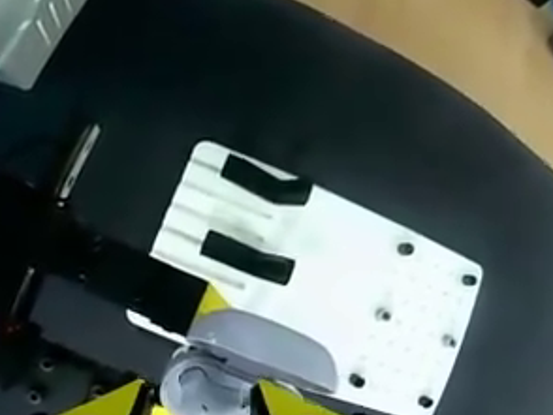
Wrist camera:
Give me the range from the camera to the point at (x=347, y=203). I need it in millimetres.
339 millimetres
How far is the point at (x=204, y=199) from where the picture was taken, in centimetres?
31.4 centimetres
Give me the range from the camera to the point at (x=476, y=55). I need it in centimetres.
138.7 centimetres
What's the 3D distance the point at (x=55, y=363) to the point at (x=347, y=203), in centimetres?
27.0 centimetres
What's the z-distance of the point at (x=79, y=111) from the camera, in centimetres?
31.2 centimetres
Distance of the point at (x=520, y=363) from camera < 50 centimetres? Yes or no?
yes
